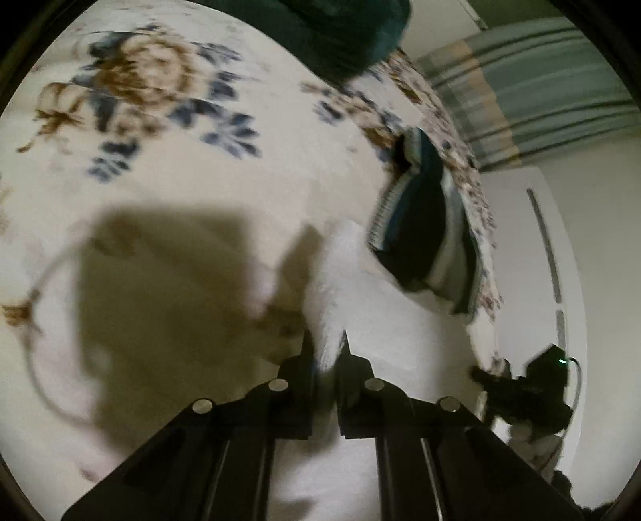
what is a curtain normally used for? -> covering a window, blocking light
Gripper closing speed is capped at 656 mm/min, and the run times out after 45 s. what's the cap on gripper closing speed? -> 656 mm/min
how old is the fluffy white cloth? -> can't tell from the photo
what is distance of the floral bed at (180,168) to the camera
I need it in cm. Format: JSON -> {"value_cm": 13.0}
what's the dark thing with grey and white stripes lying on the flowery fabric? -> It looks like a striped pillow or cushion.
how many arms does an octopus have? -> eight
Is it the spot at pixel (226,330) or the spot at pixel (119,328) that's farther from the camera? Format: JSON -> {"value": "spot at pixel (226,330)"}
